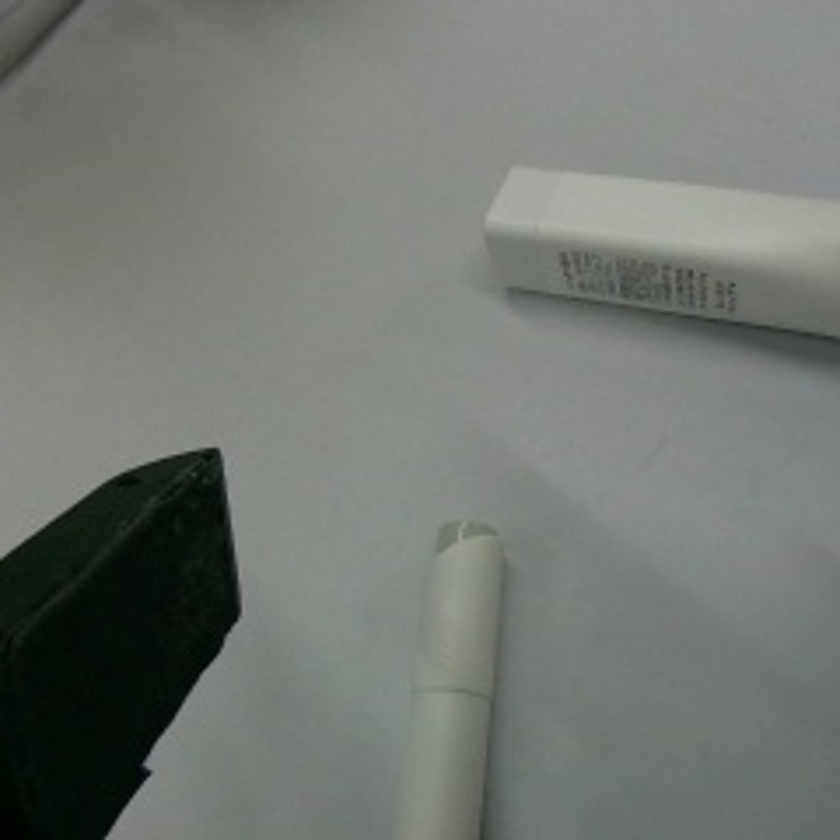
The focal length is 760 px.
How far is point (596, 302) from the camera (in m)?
0.16
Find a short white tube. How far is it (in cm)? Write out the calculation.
Pixel: (838, 271)
Edge pixels: (725, 320), (738, 194)
Apparent size = √((738 - 725)² + (320 - 194)²) = 127 px
True size ≈ 2.3 cm
Distance = focal length · true size / apparent size = 760 · 2.3 / 127 = 13.8 cm
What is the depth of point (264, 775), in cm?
12.3
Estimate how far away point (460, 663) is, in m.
0.12
